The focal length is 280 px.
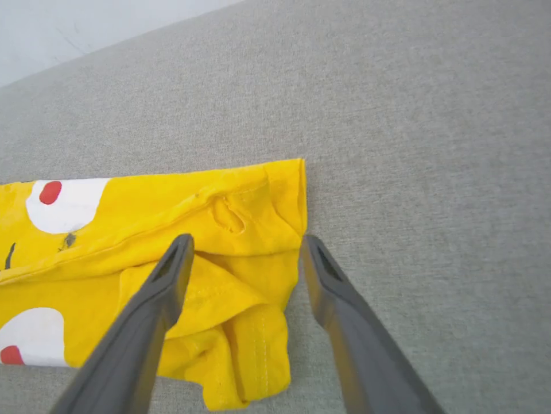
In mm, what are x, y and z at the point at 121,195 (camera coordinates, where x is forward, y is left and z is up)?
(191, 109, 8)

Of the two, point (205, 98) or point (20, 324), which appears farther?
point (205, 98)

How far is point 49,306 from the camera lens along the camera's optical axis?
0.18 m

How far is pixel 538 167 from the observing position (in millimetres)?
158

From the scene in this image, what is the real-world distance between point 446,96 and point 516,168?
61 millimetres

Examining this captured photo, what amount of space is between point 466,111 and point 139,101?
26.4cm

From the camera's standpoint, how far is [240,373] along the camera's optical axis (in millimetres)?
134

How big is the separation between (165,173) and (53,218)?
0.09 meters

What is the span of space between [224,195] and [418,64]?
17.1cm

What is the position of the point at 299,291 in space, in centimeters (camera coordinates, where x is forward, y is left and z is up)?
(15.8, -1.3, -4.7)

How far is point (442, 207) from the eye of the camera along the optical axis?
0.524 ft

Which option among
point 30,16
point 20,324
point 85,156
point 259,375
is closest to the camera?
point 259,375

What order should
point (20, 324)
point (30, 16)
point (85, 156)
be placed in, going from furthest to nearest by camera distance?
1. point (30, 16)
2. point (85, 156)
3. point (20, 324)

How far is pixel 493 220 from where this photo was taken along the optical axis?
0.499ft

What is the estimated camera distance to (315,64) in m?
0.23

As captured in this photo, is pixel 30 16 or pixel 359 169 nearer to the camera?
pixel 359 169

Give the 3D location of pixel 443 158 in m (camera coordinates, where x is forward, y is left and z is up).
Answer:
(0.170, -0.096, 0.028)

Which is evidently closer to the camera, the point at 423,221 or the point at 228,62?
the point at 423,221

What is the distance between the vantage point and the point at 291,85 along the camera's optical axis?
22.4cm

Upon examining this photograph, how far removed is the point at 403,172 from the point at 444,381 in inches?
4.21

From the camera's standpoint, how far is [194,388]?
0.15 metres

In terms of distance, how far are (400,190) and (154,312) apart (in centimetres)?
14.6

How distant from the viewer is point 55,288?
18.2 cm
